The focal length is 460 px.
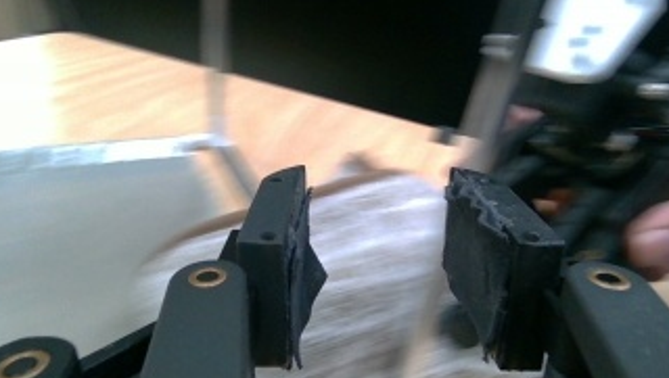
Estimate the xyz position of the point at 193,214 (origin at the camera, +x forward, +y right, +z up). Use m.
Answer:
(0.289, -0.090, -0.016)

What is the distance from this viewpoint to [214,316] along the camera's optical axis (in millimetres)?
62

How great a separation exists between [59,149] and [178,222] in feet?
0.43

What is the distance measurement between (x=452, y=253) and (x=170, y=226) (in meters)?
0.21

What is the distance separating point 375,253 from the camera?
0.17 m

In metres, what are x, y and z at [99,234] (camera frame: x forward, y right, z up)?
(0.259, -0.136, -0.027)

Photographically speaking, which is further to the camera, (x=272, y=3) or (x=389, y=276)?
(x=272, y=3)

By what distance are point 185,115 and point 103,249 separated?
0.20 meters

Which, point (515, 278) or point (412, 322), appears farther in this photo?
point (412, 322)

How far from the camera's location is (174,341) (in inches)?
2.26

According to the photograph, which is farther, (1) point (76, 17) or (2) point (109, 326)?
(1) point (76, 17)

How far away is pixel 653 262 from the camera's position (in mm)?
175

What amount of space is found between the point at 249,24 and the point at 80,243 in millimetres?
793

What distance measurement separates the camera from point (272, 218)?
82 mm

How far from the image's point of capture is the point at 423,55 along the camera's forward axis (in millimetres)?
777

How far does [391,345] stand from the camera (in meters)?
0.17

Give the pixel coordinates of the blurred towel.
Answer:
(371, 226)

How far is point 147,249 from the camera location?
255mm
